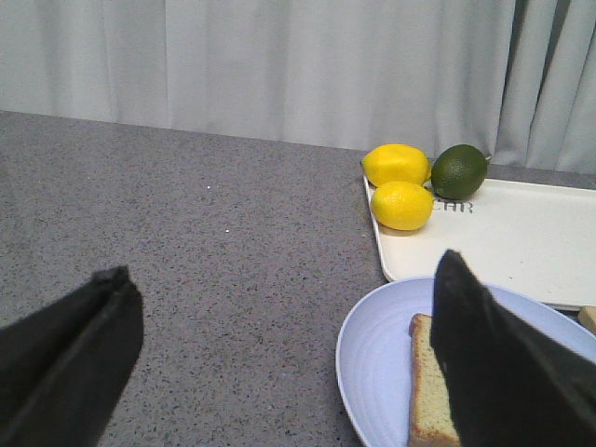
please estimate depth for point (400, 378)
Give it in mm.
Its depth is about 351 mm.
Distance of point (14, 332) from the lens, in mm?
Maybe 70 mm.
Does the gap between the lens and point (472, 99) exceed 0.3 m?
yes
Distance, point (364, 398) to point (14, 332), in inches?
Roughly 12 in.
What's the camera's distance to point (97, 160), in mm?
The depth is 625 mm.
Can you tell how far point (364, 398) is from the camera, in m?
The camera is 0.32 m from point (364, 398).
